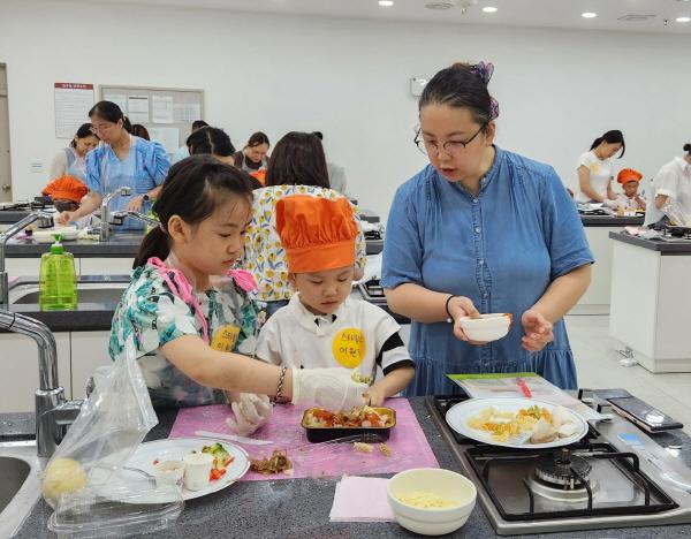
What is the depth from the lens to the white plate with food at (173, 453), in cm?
118.0
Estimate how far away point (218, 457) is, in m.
1.180
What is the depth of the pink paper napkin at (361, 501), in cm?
106.6
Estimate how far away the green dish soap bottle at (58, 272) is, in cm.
237.5
